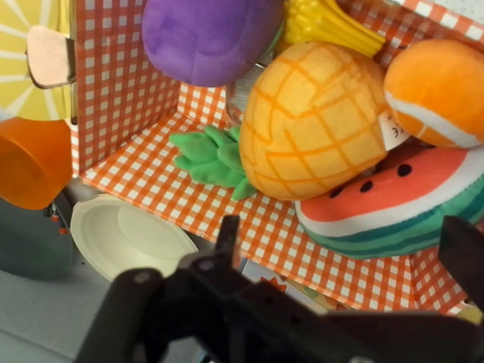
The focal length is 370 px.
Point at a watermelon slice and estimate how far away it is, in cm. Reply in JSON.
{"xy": [377, 218], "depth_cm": 19.4}
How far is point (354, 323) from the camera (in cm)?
9.2
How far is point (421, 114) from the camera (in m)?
0.15
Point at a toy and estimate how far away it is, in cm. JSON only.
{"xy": [448, 84], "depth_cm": 14.6}
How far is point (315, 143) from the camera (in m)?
0.18
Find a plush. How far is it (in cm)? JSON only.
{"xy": [310, 134], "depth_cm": 18.0}
